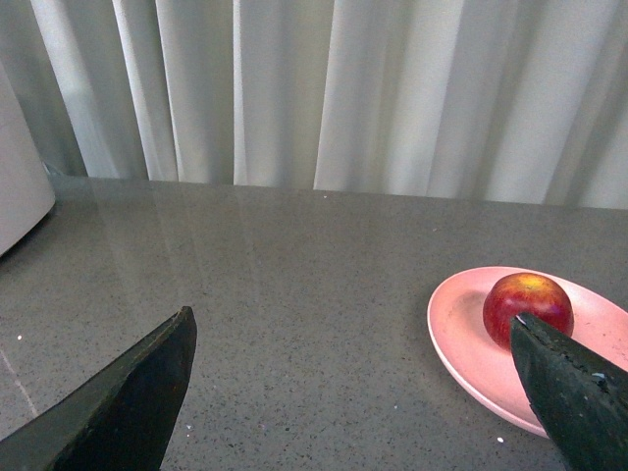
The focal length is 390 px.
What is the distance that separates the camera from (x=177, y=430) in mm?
325

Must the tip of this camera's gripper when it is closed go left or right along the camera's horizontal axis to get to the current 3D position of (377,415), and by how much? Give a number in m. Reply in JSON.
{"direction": "right", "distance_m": 0.046}

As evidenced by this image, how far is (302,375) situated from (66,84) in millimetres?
660

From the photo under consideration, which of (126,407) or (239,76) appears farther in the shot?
(239,76)

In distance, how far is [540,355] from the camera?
0.09 m

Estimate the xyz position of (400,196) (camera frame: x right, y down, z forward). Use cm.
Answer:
(16.4, -8.4, 73.7)

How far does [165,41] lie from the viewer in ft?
1.97

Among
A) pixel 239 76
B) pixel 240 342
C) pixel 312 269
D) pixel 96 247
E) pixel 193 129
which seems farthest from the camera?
pixel 193 129

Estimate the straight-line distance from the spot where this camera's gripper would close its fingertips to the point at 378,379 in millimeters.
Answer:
295

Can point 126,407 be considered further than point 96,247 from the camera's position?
No

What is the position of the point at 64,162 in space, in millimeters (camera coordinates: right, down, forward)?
(-520, -164, 809)

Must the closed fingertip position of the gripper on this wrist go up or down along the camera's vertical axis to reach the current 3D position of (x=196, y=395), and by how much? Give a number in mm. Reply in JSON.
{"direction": "down", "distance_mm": 119}

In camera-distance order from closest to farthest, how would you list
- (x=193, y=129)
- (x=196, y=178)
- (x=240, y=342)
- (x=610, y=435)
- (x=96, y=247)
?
(x=610, y=435) < (x=240, y=342) < (x=96, y=247) < (x=193, y=129) < (x=196, y=178)

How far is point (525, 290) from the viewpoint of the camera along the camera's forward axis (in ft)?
1.22

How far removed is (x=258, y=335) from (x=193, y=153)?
446mm

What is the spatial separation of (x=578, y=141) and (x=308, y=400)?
615 millimetres

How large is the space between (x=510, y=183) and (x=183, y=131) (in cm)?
59.4

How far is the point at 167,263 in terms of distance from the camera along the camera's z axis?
539 mm

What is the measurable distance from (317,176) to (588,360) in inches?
26.55

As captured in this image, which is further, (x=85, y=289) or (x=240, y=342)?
(x=85, y=289)

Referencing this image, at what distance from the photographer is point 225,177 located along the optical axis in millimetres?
784

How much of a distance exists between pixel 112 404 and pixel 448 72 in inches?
25.15

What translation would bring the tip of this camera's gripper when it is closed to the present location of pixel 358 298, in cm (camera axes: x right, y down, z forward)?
(4.5, 4.8, 37.1)

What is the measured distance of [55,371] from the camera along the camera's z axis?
14.92 inches

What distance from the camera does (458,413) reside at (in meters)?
0.34

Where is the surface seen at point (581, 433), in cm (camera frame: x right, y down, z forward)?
(5.3, 3.8, 7.7)

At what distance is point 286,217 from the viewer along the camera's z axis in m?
0.66
